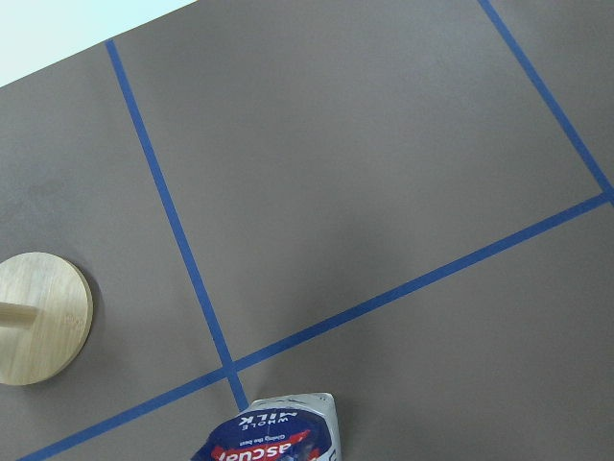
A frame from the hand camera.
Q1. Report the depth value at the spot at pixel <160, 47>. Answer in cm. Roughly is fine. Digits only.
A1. 51

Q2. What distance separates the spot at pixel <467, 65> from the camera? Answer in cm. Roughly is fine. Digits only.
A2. 47

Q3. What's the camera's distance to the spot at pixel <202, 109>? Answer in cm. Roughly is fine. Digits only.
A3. 49

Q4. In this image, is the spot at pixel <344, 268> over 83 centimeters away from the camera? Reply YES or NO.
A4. NO.

